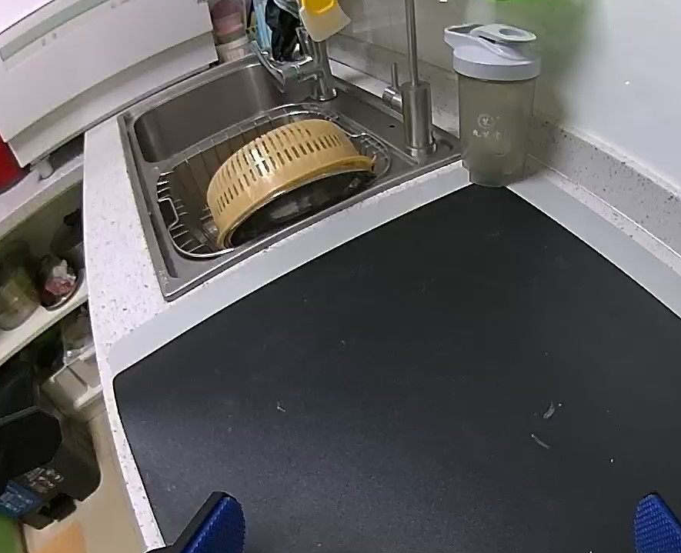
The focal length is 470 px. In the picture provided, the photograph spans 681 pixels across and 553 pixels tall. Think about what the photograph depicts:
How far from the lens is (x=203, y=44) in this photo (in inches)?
40.54

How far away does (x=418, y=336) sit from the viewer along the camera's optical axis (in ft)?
1.24

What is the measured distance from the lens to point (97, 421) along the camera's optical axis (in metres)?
1.44

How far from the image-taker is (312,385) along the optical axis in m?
0.36

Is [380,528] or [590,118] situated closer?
[380,528]

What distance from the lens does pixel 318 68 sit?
73.4 cm

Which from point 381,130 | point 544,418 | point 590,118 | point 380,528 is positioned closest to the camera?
point 380,528

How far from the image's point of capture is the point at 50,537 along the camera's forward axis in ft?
3.81

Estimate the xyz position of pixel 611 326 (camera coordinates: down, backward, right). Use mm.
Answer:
(35, -346, 223)

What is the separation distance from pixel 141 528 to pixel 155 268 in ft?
0.96

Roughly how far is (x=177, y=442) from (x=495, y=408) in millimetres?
250

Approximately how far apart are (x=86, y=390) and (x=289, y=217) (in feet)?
4.21

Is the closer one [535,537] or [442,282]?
[535,537]

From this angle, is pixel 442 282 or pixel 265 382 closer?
pixel 265 382

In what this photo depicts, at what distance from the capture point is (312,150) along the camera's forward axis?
0.50 meters

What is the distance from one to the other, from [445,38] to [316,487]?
17.52 inches

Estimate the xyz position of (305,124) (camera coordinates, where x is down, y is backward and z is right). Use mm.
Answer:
(-170, -514, -45)

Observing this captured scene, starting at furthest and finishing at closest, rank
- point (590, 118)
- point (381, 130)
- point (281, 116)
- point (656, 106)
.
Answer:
point (281, 116) → point (381, 130) → point (590, 118) → point (656, 106)

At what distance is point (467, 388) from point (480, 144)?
0.27 m

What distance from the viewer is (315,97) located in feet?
2.57

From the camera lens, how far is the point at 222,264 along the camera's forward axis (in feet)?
1.60

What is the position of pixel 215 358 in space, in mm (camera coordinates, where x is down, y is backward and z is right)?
(67, -403, -111)

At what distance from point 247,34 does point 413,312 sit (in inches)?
39.81
